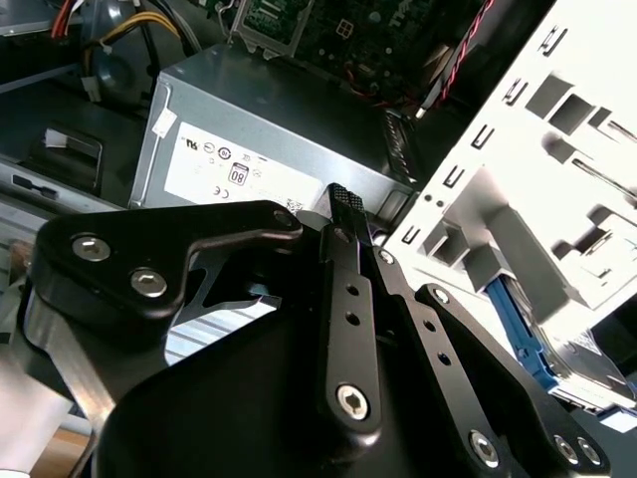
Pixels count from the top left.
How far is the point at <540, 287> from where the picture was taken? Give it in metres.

about 0.295 m

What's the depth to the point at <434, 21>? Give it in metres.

about 0.242 m

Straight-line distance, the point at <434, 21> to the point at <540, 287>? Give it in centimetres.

about 20.4 cm

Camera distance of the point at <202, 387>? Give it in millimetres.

about 63 mm

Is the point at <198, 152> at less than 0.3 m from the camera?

yes

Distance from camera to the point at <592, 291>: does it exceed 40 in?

no

